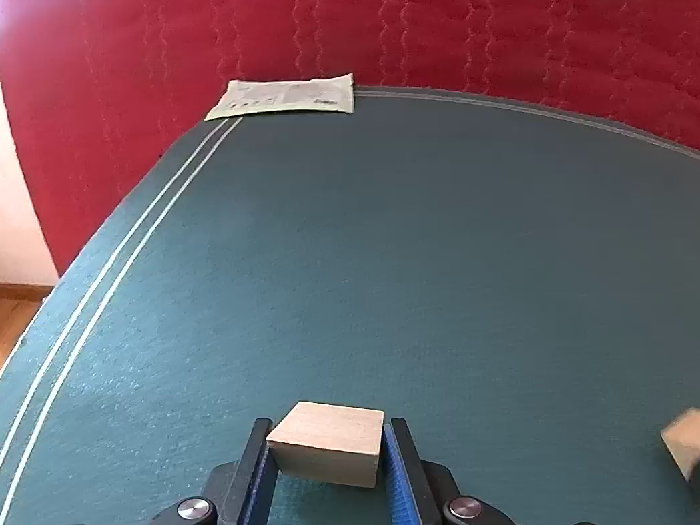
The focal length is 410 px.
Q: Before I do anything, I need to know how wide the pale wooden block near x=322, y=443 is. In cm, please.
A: 3.0
